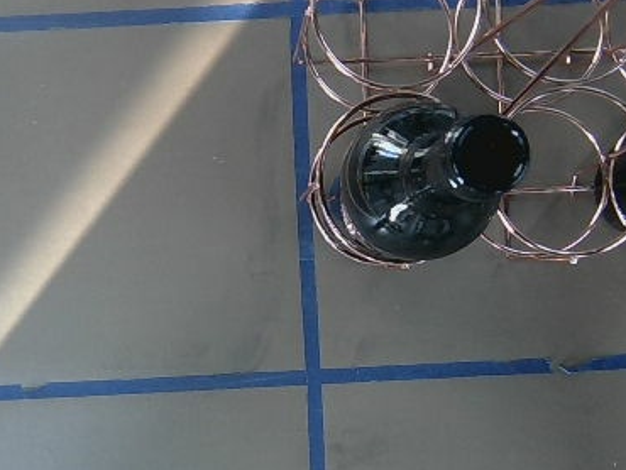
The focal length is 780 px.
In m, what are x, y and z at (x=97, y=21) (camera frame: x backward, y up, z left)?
(-0.507, 0.138, 0.140)

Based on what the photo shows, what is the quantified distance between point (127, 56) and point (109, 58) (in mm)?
12

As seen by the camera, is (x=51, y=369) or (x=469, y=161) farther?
(x=51, y=369)

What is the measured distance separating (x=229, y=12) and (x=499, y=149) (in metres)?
0.302

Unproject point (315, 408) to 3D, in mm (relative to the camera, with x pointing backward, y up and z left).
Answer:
(-505, -113, -2)

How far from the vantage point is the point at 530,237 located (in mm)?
518

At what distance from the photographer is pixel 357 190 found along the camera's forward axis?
0.354 metres

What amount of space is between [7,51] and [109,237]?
0.137 m

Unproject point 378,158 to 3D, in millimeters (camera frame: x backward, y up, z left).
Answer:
(-343, 33, -28)

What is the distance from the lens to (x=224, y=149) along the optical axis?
50.8 cm

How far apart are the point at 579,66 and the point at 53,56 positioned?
0.340m

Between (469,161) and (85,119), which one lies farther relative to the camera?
(85,119)

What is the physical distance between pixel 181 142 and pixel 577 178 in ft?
0.841

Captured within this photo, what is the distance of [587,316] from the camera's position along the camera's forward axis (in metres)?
0.518

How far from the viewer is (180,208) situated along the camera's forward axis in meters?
0.505

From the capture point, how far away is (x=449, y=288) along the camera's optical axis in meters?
0.513

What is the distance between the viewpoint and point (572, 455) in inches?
20.22

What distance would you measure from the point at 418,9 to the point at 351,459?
29.5cm

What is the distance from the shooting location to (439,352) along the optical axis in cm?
51.1

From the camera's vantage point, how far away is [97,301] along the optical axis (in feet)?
1.636

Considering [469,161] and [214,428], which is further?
[214,428]
